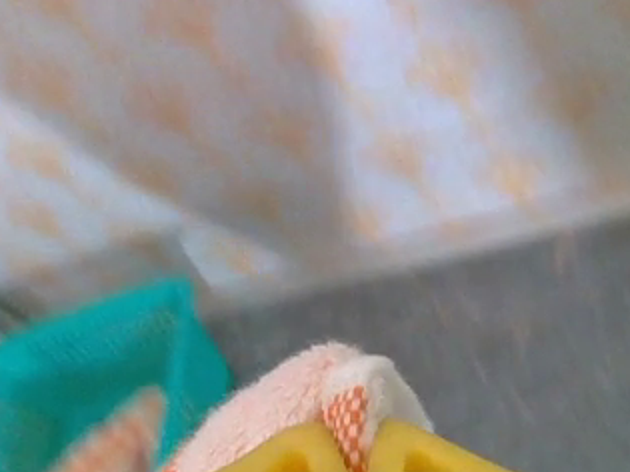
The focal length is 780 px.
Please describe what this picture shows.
A gripper with yellow fingers holds a soft, pale pink cloth with an orange-and-white patterned part above a grey surface, with a teal container to the left and a white, orange-patterned material behind.
Would you say the teal basket located at [115, 359] lies more than 30 centimetres from where the camera is? Yes or no?
Yes.
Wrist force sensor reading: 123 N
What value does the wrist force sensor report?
123 N
Distance, the teal basket located at [115, 359] to the spot at [245, 299]?
13.2 centimetres.
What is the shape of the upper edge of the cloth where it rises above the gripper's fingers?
The upper edge of the cloth is rounded.
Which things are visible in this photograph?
The photograph shows yellow gripper fingers, a pale pink and orange cloth, a teal container, a grey surface and a white material with an orange pattern.
